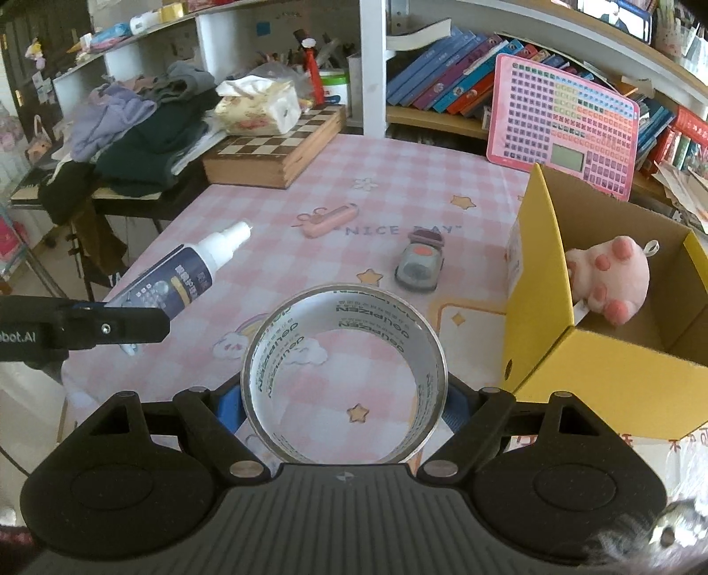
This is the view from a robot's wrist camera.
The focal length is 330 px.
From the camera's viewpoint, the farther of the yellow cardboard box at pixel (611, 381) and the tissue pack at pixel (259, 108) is the tissue pack.
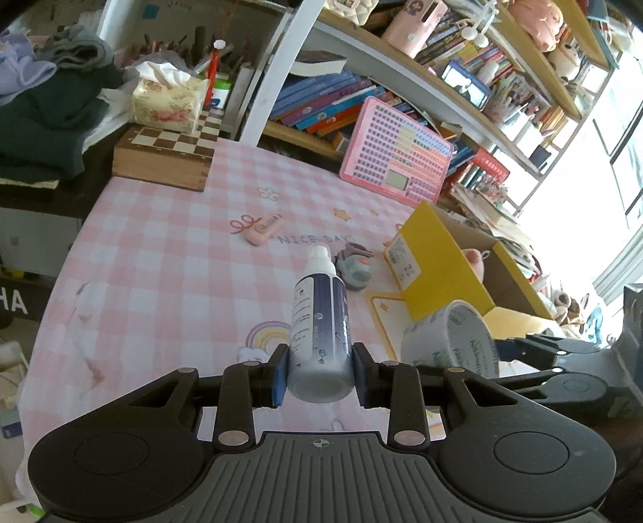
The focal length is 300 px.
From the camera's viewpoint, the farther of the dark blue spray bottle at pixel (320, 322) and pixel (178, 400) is the dark blue spray bottle at pixel (320, 322).
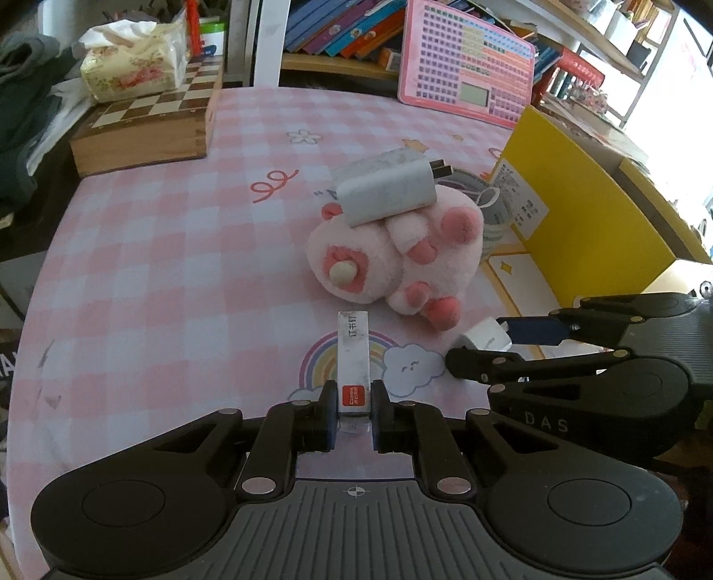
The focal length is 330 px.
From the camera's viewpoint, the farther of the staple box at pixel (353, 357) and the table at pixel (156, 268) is the table.
